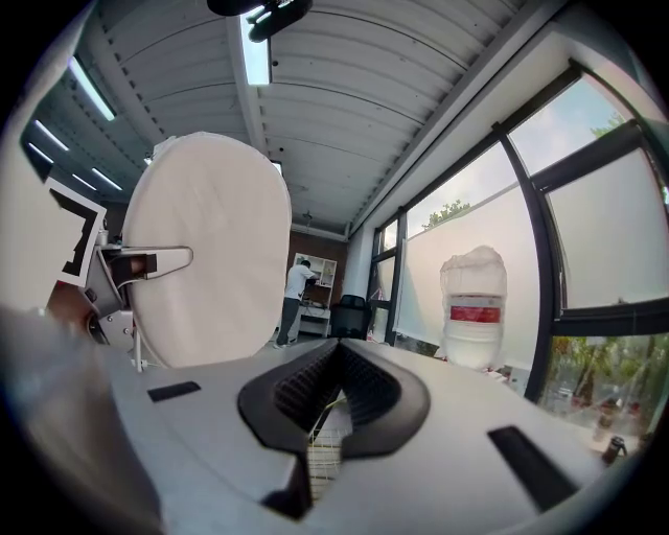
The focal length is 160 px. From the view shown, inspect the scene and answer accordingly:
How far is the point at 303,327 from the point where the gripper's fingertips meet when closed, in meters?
4.007

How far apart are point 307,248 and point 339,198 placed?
163.4cm

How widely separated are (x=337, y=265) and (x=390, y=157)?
111.69 inches

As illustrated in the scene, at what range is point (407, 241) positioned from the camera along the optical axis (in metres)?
2.148

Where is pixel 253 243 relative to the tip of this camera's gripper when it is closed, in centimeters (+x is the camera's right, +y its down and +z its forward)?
(-12.6, -8.1, 11.7)

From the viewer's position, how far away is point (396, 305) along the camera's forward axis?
201.6cm

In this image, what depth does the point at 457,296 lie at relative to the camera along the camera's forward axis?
0.519 metres

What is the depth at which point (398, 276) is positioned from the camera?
2101 mm

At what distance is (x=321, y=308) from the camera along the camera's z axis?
334.4 cm

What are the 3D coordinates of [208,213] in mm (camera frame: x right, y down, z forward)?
(-182, -68, 176)

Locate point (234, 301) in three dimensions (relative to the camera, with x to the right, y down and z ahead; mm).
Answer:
(-158, 59, 207)

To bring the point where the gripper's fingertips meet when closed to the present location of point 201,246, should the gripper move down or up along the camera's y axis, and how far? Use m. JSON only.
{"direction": "up", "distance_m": 0.076}

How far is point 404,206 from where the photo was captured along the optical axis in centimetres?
230.5

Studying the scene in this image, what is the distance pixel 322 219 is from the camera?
157.11 inches

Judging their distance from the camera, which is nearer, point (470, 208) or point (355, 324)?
point (470, 208)

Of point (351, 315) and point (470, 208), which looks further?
point (351, 315)

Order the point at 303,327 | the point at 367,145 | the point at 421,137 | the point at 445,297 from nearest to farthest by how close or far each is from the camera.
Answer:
the point at 445,297, the point at 421,137, the point at 367,145, the point at 303,327

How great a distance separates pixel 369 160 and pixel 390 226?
1.326 m

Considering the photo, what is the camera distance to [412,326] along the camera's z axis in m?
1.669

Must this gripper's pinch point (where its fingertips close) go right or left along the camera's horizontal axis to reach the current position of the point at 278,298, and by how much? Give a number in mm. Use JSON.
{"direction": "left", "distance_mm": 96}

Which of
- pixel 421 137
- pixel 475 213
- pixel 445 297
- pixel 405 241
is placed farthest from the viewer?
pixel 405 241

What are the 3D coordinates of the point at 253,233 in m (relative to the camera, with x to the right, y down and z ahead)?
(-0.132, -0.044, 0.221)

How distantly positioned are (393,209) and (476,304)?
2308 millimetres

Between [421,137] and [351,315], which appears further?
[351,315]

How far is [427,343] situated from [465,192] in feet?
5.099

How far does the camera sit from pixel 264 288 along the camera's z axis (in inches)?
9.38

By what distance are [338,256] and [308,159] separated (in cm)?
256.3
